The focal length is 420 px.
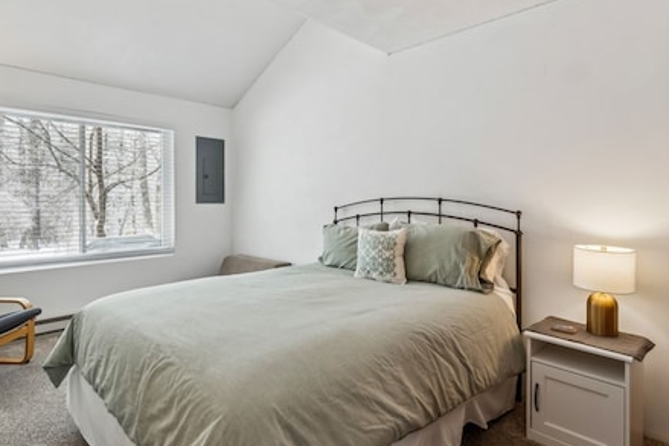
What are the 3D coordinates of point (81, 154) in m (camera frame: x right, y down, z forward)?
(-2.47, -0.66, 3.76)

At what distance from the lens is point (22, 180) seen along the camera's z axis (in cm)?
341

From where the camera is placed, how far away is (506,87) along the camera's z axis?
2.84m

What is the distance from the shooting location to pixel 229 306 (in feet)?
6.72

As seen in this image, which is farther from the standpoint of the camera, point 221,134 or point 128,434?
point 221,134

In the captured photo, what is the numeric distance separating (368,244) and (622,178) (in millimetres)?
1458

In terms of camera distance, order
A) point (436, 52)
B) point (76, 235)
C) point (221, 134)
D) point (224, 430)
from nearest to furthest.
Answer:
point (224, 430)
point (436, 52)
point (76, 235)
point (221, 134)

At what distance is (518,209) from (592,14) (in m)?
1.20

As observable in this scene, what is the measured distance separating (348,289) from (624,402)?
1.34m

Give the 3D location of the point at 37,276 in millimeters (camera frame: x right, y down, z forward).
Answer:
(-2626, 472, 3443)

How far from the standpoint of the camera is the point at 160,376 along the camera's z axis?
4.85ft

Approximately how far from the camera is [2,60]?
10.2 feet

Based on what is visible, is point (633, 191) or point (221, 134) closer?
point (633, 191)

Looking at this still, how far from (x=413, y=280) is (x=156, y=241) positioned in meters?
2.95

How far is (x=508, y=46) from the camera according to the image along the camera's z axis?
282cm

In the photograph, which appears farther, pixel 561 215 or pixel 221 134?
pixel 221 134

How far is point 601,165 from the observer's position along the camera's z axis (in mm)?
2529

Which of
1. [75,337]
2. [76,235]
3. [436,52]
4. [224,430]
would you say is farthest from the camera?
[76,235]

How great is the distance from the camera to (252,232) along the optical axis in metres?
4.69

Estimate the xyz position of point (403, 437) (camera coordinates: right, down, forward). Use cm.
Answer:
(25, 81, 169)

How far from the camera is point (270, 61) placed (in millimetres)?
4369

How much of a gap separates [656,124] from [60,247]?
14.8 feet

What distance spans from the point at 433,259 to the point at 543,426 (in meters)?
0.99
